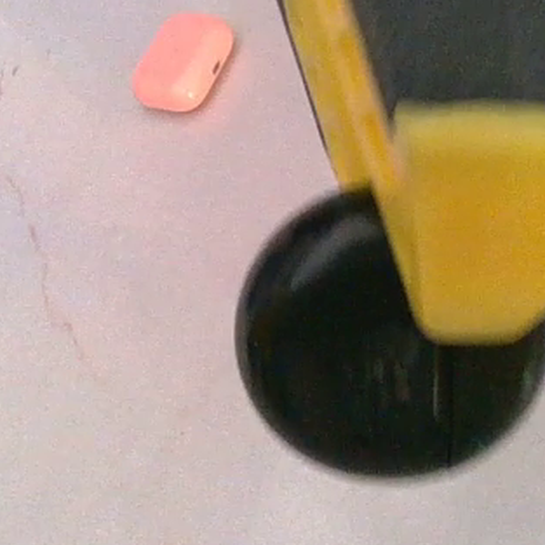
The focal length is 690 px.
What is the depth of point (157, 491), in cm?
27.4
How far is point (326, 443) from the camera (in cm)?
10.4
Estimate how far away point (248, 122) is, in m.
0.35
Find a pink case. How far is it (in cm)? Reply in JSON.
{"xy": [176, 74], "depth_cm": 36.0}
